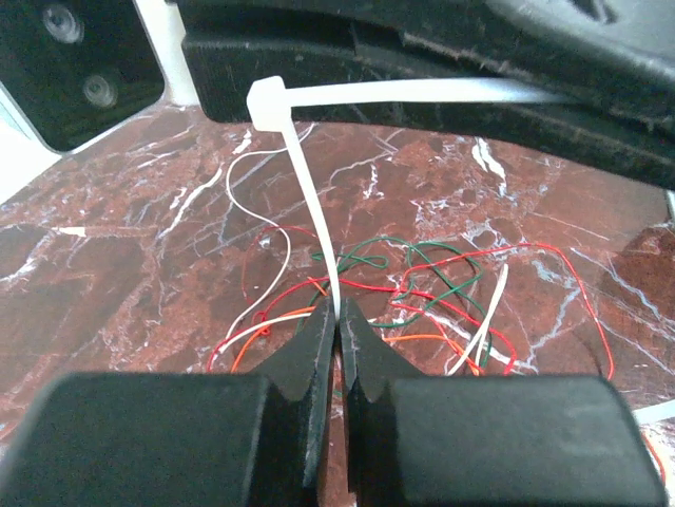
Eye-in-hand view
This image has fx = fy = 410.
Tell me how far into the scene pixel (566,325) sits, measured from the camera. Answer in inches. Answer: 10.2 in
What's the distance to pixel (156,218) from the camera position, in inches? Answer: 16.7 in
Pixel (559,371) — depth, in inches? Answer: 9.4 in
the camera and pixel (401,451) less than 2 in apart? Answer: Yes
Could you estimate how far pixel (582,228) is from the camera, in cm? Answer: 31.1 cm
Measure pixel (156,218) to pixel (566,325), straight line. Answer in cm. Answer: 37.9 cm
